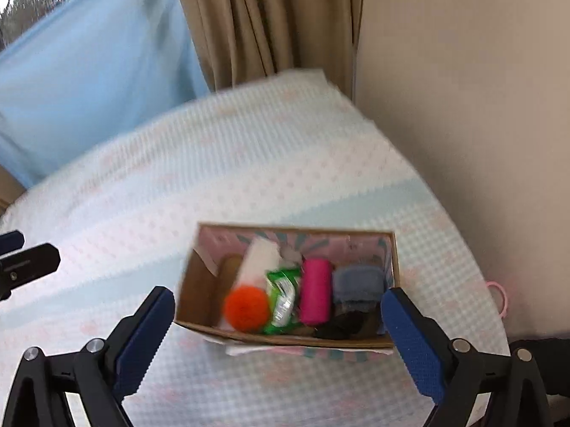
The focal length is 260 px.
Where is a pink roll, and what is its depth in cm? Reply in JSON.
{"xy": [315, 291], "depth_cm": 36.1}
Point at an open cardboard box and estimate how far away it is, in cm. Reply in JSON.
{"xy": [195, 288], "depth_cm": 39.3}
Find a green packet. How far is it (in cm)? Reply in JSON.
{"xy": [284, 295], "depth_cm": 37.4}
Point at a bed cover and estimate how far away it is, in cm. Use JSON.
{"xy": [148, 204], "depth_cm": 59.3}
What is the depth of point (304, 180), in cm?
55.8
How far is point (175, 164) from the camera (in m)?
0.651
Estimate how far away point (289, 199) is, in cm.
53.7
